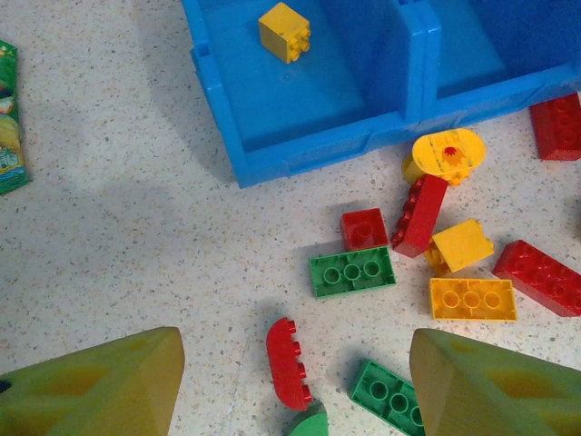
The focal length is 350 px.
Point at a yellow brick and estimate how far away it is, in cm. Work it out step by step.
Position in the image: (285, 32)
Edges: (263, 15), (307, 50)
Apparent size = sqrt((307 - 263)**2 + (50 - 15)**2) = 56 px
Physical size ~ 5.3 cm
Distance = focal length * physical size / apparent size = 350 * 5.3 / 56 = 33.1 cm
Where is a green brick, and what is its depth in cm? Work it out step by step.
Position in the image: (349, 272)
Edges: (312, 278), (390, 264)
Apparent size = sqrt((390 - 312)**2 + (278 - 264)**2) = 79 px
Physical size ~ 6.3 cm
Distance = focal length * physical size / apparent size = 350 * 6.3 / 79 = 27.9 cm
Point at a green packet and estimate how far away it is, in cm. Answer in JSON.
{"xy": [13, 172], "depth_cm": 31.5}
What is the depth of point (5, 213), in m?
0.318
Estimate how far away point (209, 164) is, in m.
0.330
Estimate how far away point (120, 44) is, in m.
0.373
